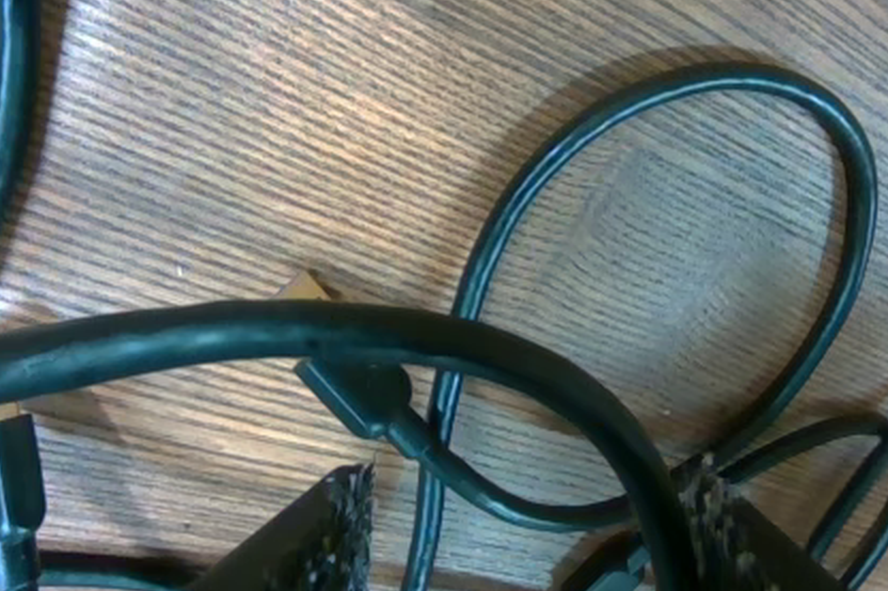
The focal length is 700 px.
What's the distance from the claw tips to the smaller plug at [605, 581]? Reply in plain English. -> 105 millimetres in a straight line.
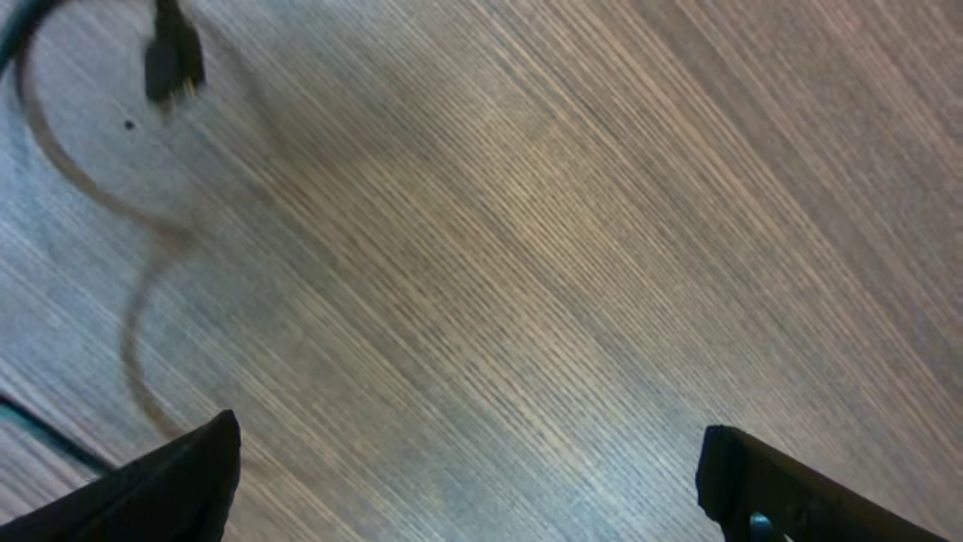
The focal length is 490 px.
What's the distance from the claw tips to the small plug? Reply in plain English. -> 186 millimetres in a straight line.
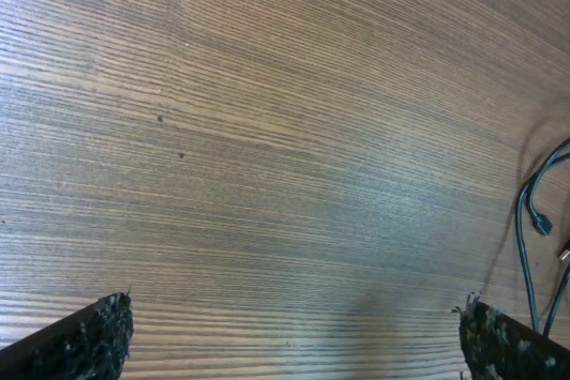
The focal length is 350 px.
What's the distance from the claw tips to the small plug at [542, 225]? Reply in plain English. -> 366 millimetres in a straight line.
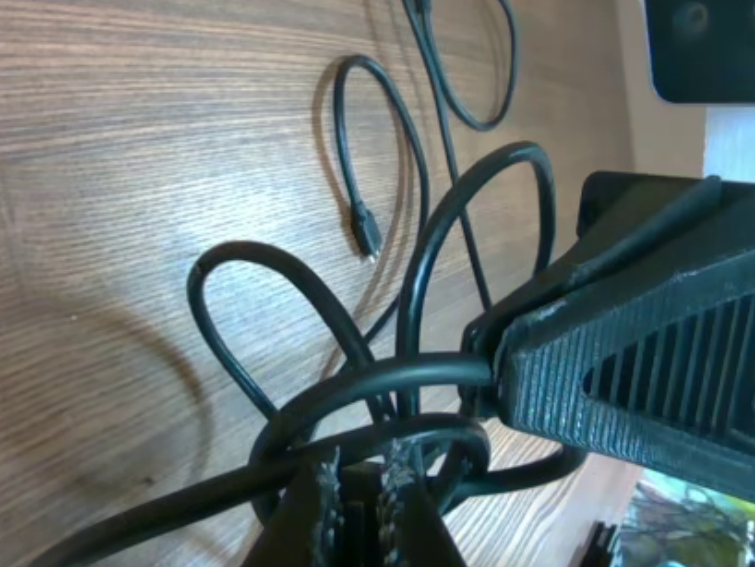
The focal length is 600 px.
What's the distance from the claw tips to the small plug at [366, 229]? Reply in plain English. -> 236 millimetres in a straight line.
